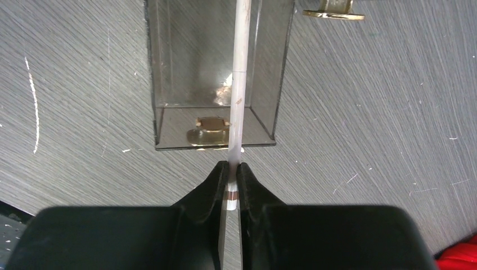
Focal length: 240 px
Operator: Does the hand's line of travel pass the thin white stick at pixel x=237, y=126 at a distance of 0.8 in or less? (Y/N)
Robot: N
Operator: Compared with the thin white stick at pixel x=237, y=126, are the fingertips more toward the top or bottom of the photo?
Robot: bottom
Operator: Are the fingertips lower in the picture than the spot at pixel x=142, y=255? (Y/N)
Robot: N
